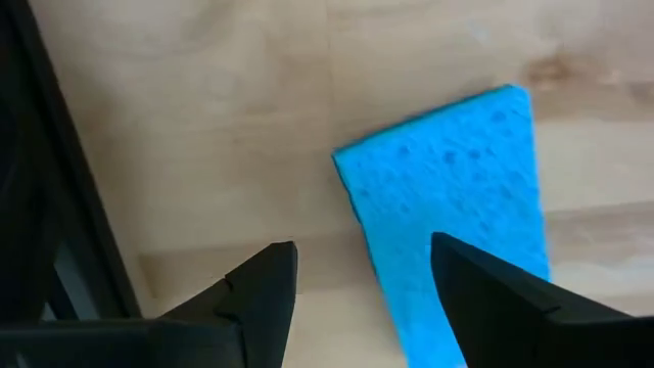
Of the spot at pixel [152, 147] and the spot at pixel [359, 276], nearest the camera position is the spot at pixel [152, 147].
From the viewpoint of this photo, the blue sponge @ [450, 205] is 11.6 cm away.
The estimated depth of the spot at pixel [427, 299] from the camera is 13.0 cm.
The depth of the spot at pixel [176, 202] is 12.2 cm.
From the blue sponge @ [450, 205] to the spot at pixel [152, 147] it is 10.5 cm.
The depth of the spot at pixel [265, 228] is 12.9 cm.
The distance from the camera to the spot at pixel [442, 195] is 11.4 cm.
